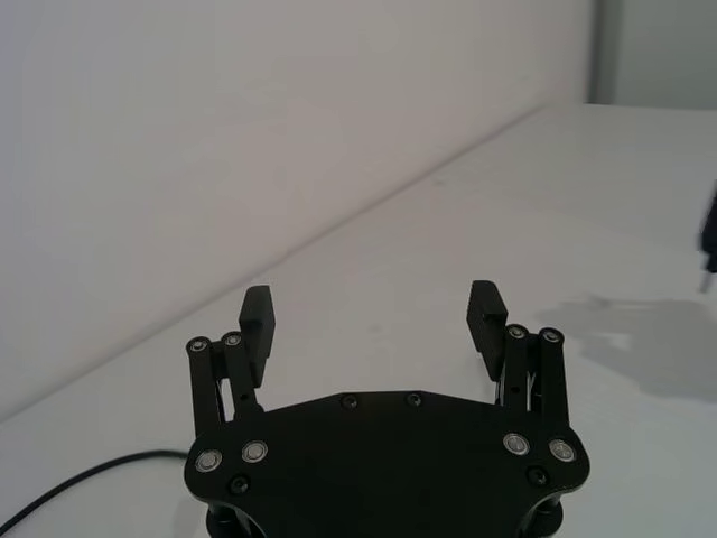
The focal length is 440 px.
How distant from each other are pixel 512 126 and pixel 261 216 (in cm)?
50.9

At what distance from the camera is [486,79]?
0.75 meters

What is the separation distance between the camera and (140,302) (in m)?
0.46

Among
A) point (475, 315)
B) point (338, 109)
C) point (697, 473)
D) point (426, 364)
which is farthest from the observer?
point (338, 109)

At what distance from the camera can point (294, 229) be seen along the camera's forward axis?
577 mm

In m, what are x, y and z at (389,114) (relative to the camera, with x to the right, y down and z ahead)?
(0.047, -0.228, 0.644)

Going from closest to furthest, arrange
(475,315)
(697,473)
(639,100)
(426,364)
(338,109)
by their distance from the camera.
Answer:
(475,315) < (697,473) < (426,364) < (338,109) < (639,100)

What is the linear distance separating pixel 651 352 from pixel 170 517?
0.37 meters

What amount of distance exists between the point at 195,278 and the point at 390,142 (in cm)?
34.9

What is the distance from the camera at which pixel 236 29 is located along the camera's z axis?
452mm

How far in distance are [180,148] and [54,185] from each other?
0.12 metres

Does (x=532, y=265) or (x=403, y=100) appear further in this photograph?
(x=403, y=100)

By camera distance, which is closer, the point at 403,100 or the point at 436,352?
the point at 436,352

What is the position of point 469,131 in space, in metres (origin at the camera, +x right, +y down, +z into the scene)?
(0.197, -0.244, 0.771)

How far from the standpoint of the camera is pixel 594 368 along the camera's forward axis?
0.32 metres

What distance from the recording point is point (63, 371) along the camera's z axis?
436 mm

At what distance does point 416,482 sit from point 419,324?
1.049ft

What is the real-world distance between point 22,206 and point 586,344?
0.47 metres

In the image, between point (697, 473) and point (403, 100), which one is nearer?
point (697, 473)

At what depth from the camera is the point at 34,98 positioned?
34.9 cm

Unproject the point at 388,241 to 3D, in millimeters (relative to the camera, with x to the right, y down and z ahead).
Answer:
(39, -37, 563)

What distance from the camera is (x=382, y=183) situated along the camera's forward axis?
673 millimetres

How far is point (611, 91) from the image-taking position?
0.87 m
